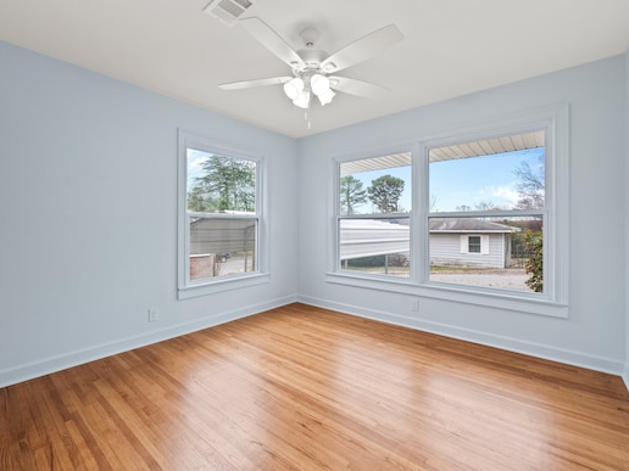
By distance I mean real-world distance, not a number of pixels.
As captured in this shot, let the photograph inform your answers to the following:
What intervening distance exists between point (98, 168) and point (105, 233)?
564 millimetres

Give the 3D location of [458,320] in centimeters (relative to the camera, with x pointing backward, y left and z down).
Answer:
(-335, -147, 87)

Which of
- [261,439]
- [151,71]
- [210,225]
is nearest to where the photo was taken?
[261,439]

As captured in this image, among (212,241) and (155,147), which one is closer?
(155,147)

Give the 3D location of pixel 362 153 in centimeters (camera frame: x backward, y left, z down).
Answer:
(-409, -61, -105)

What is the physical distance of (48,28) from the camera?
202 centimetres

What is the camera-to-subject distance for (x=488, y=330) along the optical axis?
3.18 meters

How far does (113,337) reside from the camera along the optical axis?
2746 millimetres

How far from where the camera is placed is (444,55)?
2502 mm

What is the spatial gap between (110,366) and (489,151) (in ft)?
13.2

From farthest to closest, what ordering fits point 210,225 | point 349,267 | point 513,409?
point 349,267 → point 210,225 → point 513,409

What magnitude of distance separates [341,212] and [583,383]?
2.89 meters

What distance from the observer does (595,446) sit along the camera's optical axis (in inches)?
71.2

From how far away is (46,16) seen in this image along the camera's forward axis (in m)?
1.91

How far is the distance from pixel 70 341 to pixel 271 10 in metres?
2.90

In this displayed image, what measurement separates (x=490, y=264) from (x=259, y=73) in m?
2.87

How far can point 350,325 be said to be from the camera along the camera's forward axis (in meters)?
3.71

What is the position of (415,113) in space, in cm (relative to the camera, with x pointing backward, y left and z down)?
(-361, -112, -137)

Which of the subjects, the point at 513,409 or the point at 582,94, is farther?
the point at 582,94

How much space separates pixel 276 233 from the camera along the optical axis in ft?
14.4

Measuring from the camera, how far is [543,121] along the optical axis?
2917 mm

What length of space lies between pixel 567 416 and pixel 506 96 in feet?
8.64

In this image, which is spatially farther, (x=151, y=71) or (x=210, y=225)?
(x=210, y=225)
